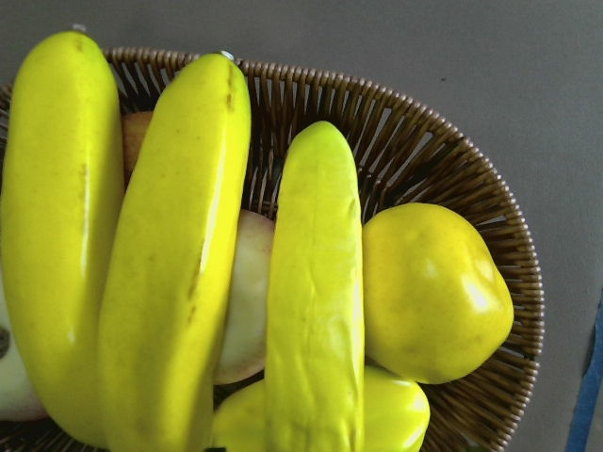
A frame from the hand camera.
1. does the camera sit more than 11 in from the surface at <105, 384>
no
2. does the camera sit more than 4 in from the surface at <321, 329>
yes
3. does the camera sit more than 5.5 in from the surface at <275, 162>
yes
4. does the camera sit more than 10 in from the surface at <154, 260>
no
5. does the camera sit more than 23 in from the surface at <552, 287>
no
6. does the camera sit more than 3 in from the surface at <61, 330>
yes
